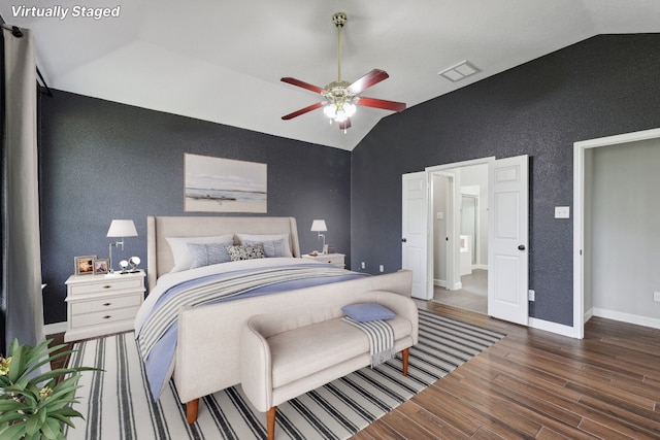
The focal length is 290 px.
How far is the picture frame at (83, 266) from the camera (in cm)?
339.6
